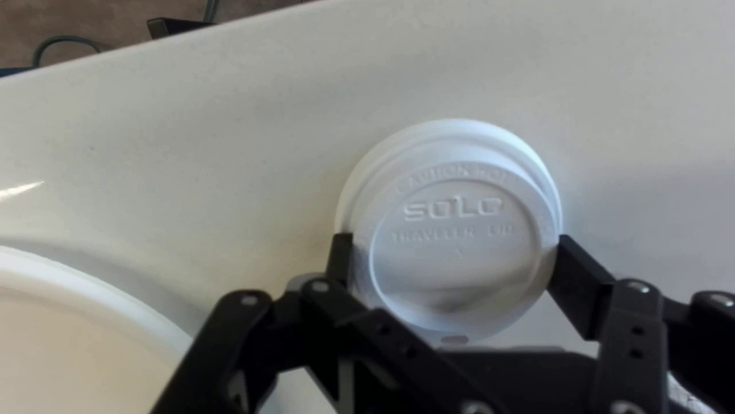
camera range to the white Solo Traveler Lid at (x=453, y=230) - 149 mm
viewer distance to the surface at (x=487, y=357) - 94 mm
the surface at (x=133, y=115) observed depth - 151 mm
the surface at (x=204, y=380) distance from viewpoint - 84 mm
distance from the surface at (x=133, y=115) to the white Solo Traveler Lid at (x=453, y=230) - 122 mm
